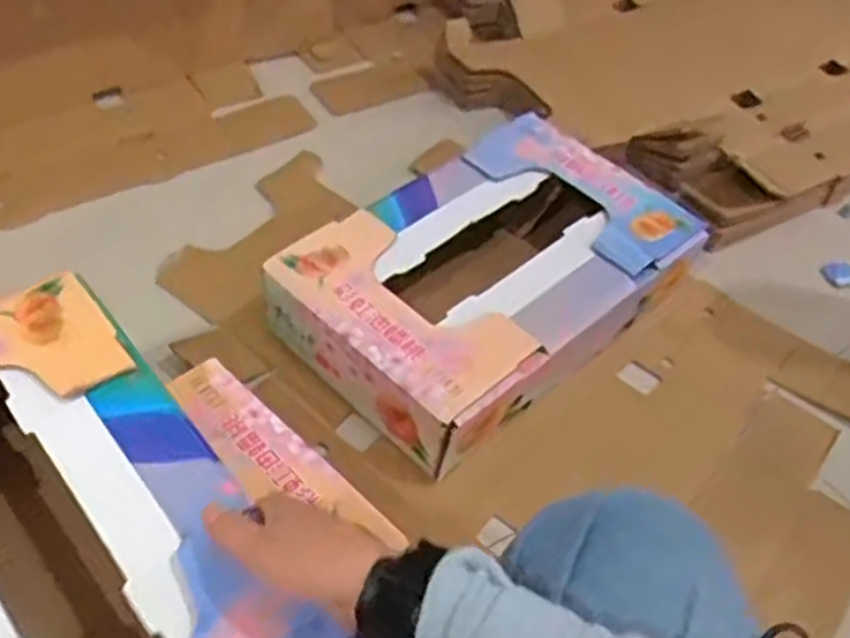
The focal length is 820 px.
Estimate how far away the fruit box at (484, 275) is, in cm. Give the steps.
Endpoints: (332, 389), (612, 161)
Actual size ≈ 37.4 cm
Size in the image = √((612 − 332)² + (389 − 161)²) = 361 px
Distance = focal length × actual size ÷ size in the image = 820 × 37.4 ÷ 361 = 85.0 cm
